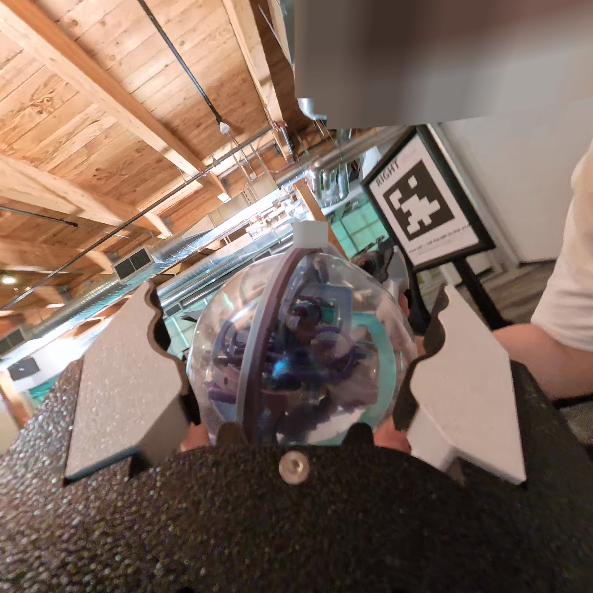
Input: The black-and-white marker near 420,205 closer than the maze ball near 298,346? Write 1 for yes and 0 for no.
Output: 0
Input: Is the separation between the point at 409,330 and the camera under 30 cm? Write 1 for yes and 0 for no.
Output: 1
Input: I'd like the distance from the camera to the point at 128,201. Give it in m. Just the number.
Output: 3.610
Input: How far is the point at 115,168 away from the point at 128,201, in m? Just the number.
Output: 0.704
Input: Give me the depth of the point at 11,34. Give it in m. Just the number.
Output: 1.393
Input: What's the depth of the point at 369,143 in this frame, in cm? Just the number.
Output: 346.1
